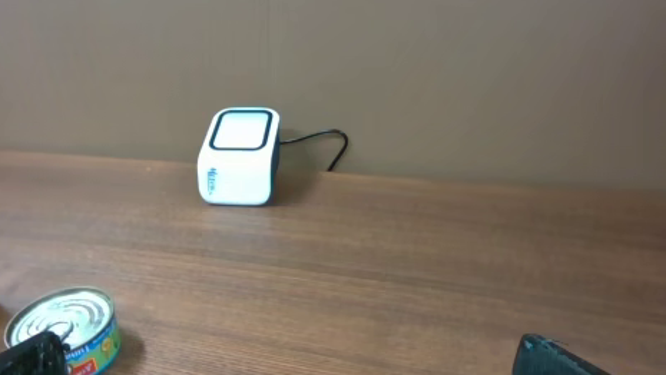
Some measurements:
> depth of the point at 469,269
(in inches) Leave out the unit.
17.4
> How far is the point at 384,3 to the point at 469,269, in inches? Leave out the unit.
12.9
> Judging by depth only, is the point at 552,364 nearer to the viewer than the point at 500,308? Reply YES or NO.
YES
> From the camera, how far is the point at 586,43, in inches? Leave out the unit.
21.7
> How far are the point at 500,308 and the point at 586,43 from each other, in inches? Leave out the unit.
13.4
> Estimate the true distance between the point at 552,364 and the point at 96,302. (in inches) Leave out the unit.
13.2
